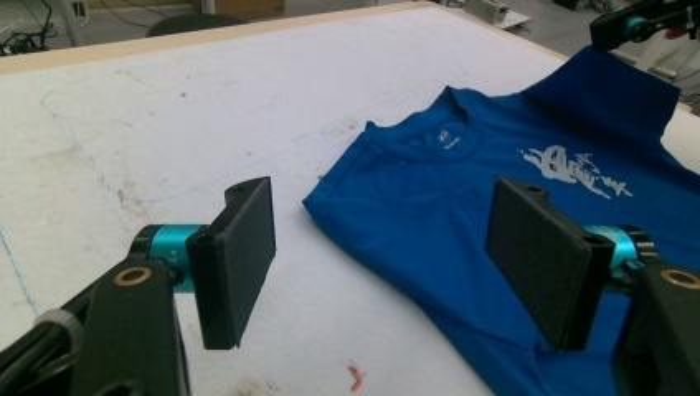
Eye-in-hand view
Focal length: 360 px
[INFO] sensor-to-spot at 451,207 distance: 253 mm
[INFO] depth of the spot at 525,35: 2784 mm
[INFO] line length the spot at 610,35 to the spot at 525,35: 2989 mm
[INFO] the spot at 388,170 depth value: 274 mm
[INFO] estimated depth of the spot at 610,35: 282 mm
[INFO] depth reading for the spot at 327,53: 423 mm
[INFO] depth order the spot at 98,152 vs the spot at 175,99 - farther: the spot at 175,99
